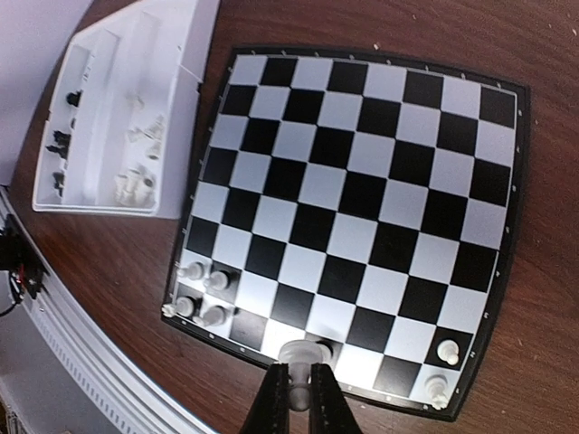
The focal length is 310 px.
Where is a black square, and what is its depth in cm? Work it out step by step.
Location: (342, 275)
Opposite edges: (336, 298), (346, 259)
Apparent span = sqrt((346 - 336)^2 + (298 - 259)^2) = 40 px
True span: about 3.0 cm
Depth = focal length * true span / apparent span = 310 * 3.0 / 40 = 23.2 cm
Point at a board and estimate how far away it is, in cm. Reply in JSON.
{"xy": [353, 203], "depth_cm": 22.5}
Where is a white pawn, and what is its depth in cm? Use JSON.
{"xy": [447, 350], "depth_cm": 18.8}
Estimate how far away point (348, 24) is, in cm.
25.6
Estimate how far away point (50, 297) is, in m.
0.36
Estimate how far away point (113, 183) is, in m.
0.31
